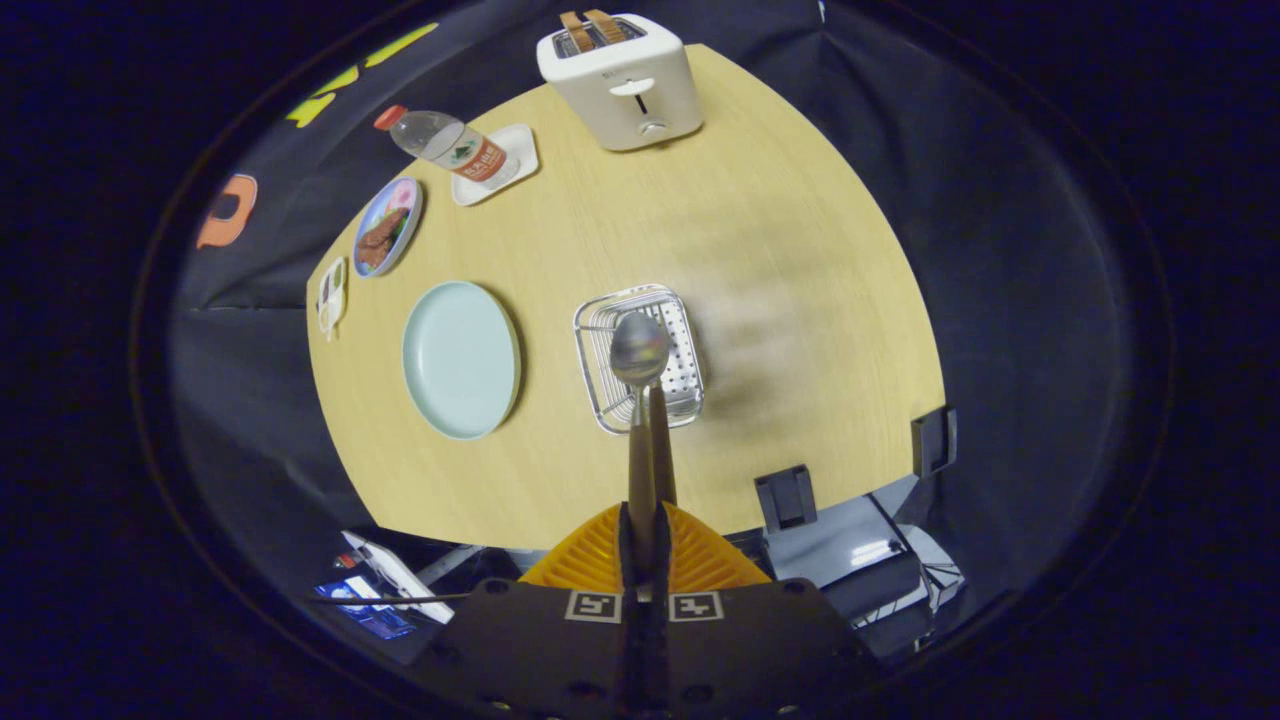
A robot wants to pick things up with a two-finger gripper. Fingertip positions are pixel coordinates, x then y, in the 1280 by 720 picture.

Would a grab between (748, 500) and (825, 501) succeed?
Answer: Yes

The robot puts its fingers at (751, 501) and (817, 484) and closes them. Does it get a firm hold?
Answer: Yes

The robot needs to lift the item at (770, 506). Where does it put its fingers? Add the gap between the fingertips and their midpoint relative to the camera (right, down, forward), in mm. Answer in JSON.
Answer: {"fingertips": [[751, 511], [821, 489]], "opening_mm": 76, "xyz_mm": [139, 157, 277]}

